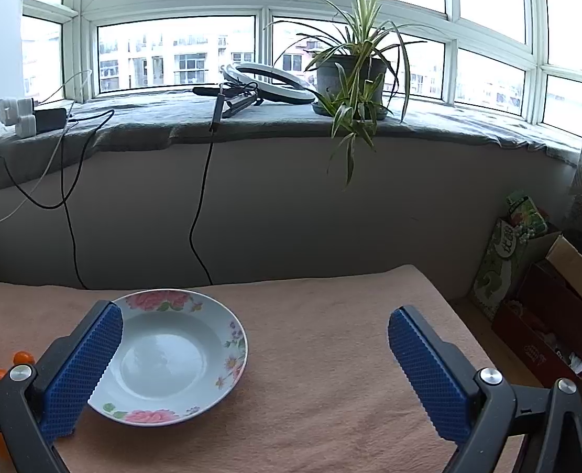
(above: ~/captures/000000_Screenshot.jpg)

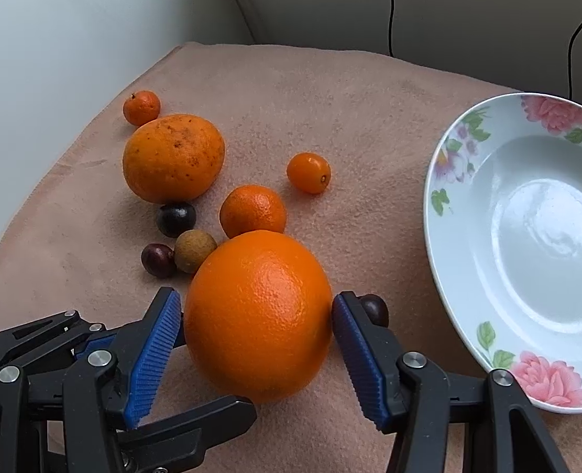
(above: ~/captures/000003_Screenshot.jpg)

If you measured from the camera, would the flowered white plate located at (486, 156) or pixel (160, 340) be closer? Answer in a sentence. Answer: Out of the flowered white plate located at (486, 156) and pixel (160, 340), closest to the camera is pixel (160, 340).
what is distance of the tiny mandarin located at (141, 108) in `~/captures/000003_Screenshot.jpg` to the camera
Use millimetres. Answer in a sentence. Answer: The distance between the lens and the tiny mandarin located at (141, 108) in `~/captures/000003_Screenshot.jpg` is 284 mm.
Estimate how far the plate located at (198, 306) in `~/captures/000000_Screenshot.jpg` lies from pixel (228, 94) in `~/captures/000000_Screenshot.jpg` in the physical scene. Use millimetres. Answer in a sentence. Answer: Measured in 3D, the distance from pixel (228, 94) in `~/captures/000000_Screenshot.jpg` to the plate located at (198, 306) in `~/captures/000000_Screenshot.jpg` is 383 mm.
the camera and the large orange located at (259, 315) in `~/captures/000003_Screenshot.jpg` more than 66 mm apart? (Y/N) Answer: Y
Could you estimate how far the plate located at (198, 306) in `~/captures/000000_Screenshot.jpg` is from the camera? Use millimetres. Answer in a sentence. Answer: Seen from the camera, the plate located at (198, 306) in `~/captures/000000_Screenshot.jpg` lies at a depth of 346 mm.
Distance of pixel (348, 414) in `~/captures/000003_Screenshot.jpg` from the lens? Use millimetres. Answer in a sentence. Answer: Pixel (348, 414) in `~/captures/000003_Screenshot.jpg` has a depth from the camera of 133 mm.
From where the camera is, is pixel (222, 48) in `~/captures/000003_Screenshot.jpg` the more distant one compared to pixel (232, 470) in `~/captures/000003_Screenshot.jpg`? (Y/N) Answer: Y
